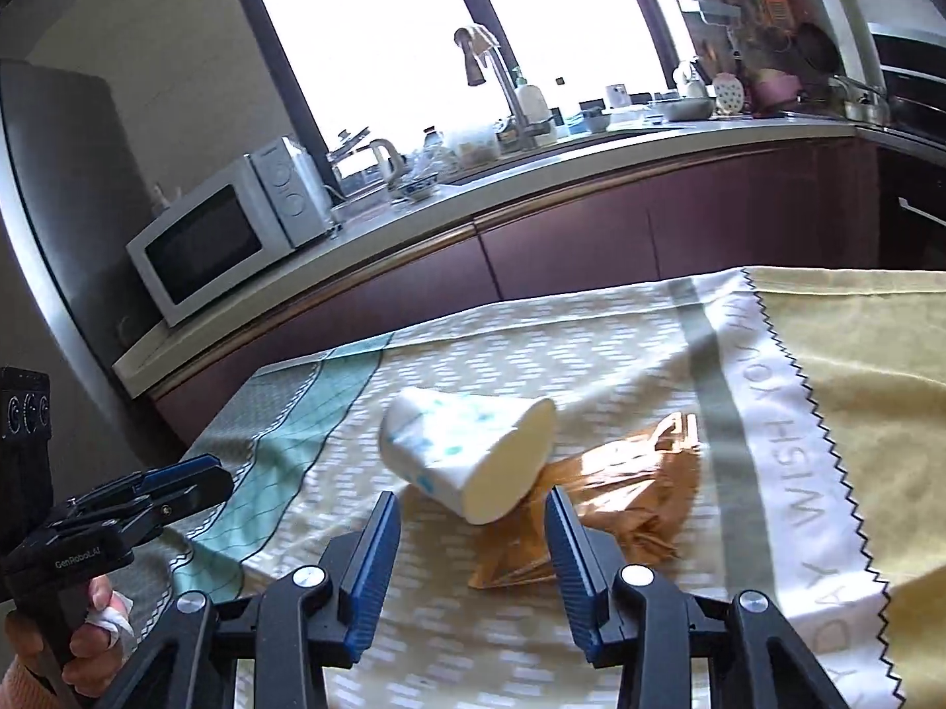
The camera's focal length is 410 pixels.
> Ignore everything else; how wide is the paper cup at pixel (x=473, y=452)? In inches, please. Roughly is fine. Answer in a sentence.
Measured across, the paper cup at pixel (x=473, y=452) comes to 3 in.
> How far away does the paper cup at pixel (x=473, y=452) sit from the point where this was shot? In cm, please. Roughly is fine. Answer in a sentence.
The camera is separated from the paper cup at pixel (x=473, y=452) by 18 cm.
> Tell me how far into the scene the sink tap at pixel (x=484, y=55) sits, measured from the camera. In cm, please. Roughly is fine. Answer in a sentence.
Along the camera's viewing axis, the sink tap at pixel (x=484, y=55) is 74 cm out.
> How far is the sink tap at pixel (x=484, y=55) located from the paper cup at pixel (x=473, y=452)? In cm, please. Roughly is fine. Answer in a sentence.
In the real scene, the sink tap at pixel (x=484, y=55) and the paper cup at pixel (x=473, y=452) are separated by 104 cm, point to point.
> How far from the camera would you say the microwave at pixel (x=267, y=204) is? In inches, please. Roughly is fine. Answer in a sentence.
The z-distance from the camera to the microwave at pixel (x=267, y=204) is 27 in.
